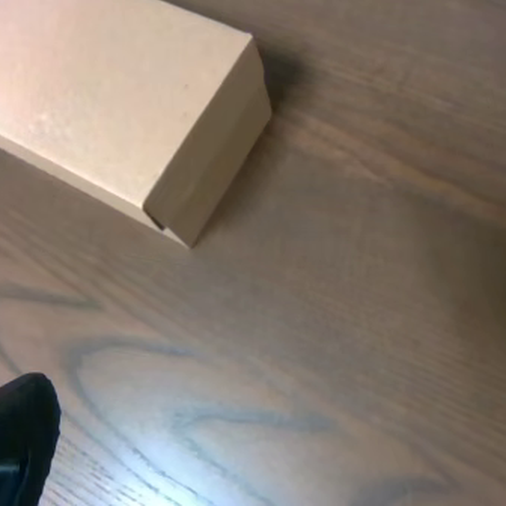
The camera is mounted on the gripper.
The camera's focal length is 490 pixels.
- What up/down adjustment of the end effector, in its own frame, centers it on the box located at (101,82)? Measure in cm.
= up 2.9
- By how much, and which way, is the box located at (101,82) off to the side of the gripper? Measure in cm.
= left 12.3
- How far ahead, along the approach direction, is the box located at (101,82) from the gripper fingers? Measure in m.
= 0.254
